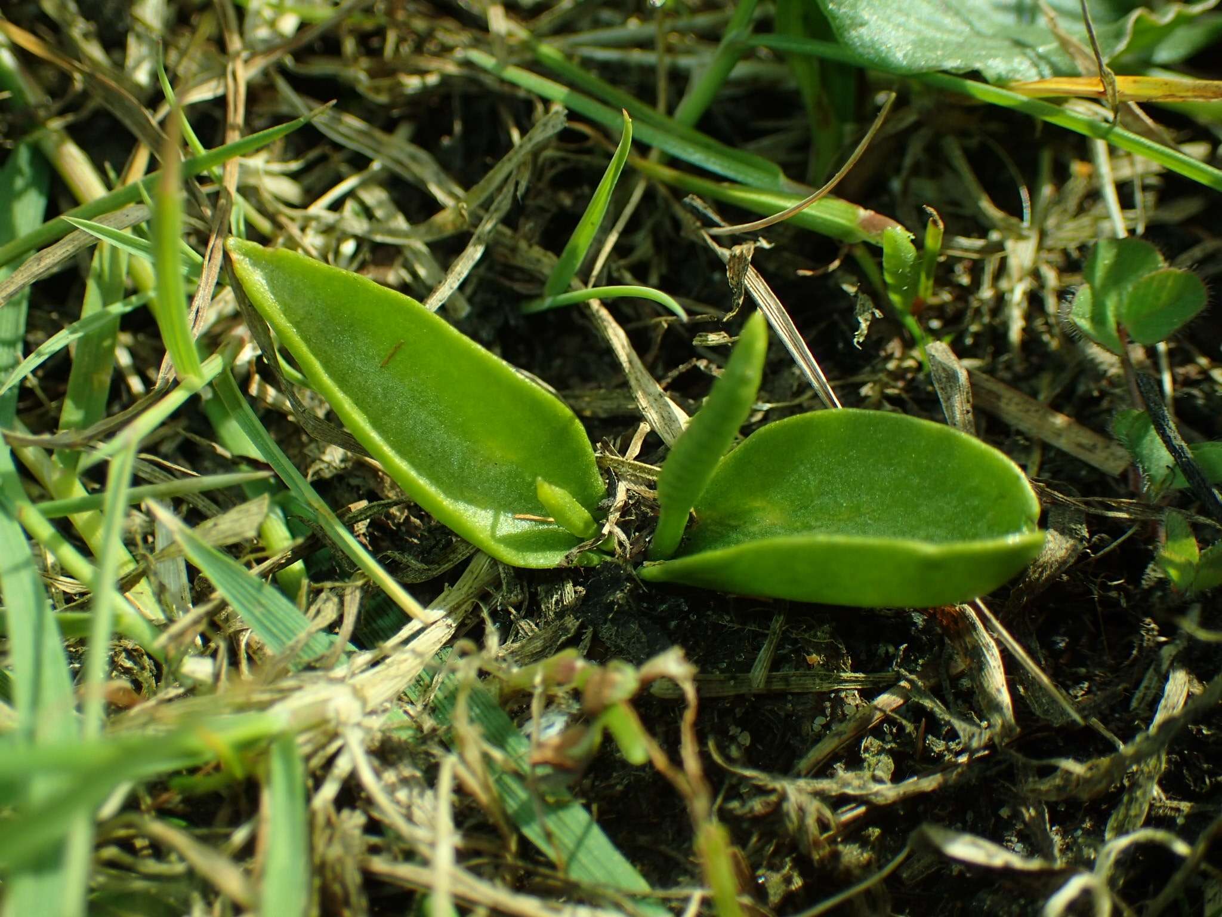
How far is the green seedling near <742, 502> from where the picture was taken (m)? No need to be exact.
0.09
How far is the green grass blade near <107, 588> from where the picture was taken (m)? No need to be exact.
0.07
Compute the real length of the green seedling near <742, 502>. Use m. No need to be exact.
0.06
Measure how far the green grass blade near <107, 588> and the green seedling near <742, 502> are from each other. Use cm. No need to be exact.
4
